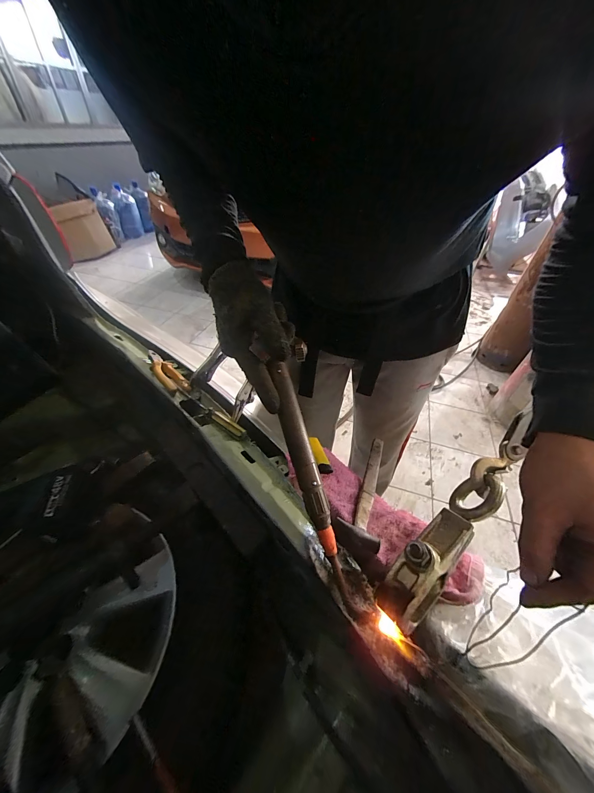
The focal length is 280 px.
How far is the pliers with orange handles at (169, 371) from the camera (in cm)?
57.2
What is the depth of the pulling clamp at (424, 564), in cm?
31.1
